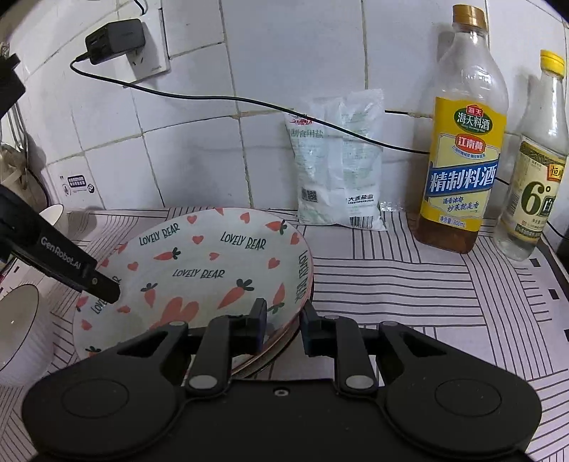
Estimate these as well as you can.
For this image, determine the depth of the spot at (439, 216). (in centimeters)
23.5
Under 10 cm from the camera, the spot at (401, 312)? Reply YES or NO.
NO
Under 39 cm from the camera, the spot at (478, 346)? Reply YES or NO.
YES
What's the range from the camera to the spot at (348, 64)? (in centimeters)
22.3
